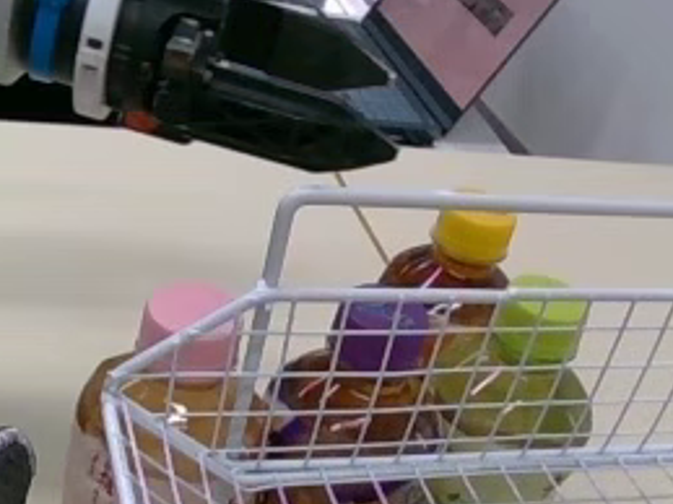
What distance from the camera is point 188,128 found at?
14.12 inches

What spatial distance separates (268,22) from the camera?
1.309 ft

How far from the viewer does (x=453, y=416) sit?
1.124 feet

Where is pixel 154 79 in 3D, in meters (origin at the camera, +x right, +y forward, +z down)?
(-0.061, 0.349, -0.057)

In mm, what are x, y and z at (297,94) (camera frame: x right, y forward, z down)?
(-13, 356, -53)

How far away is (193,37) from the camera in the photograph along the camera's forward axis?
346 mm

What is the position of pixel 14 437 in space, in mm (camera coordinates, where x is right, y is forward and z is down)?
(-31, 96, 18)

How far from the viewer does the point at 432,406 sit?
1.070ft

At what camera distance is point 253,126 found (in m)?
0.358

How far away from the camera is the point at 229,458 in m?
0.271

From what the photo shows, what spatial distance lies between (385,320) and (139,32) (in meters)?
0.126

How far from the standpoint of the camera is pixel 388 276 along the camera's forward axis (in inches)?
15.38

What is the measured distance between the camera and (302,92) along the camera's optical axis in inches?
14.05
